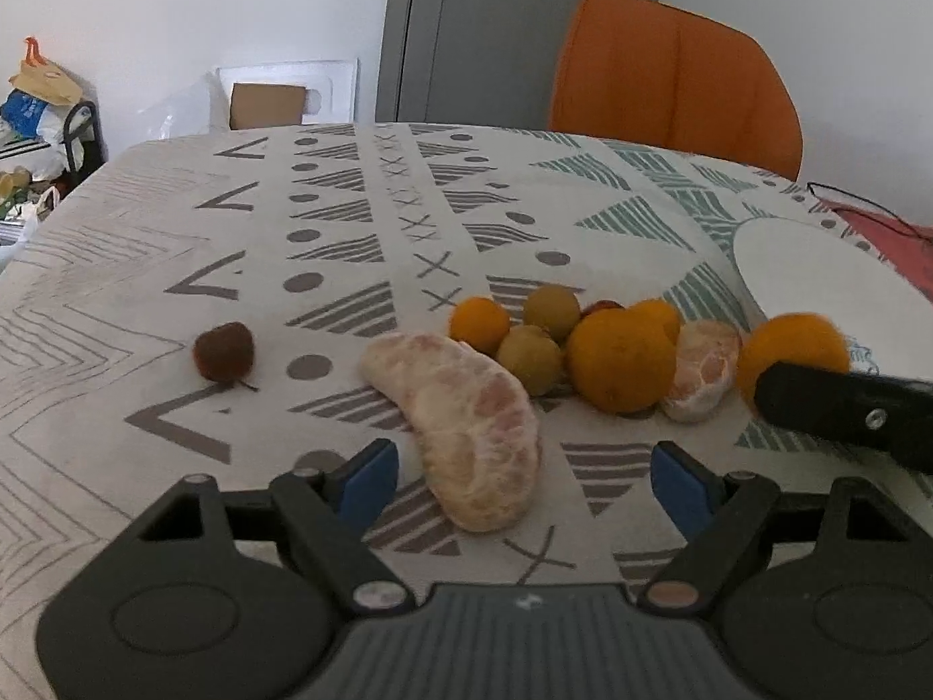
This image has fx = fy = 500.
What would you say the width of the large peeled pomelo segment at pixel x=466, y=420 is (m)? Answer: About 0.041 m.
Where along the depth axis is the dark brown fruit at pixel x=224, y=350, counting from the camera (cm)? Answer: Close to 15.7 cm.
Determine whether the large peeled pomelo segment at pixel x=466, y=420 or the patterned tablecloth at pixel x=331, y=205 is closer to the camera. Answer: The large peeled pomelo segment is in front.
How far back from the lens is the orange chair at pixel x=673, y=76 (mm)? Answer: The camera is 688 mm from the orange chair at pixel x=673, y=76.
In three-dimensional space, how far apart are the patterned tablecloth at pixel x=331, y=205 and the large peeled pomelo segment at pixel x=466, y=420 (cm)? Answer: The distance is about 17.5 cm.
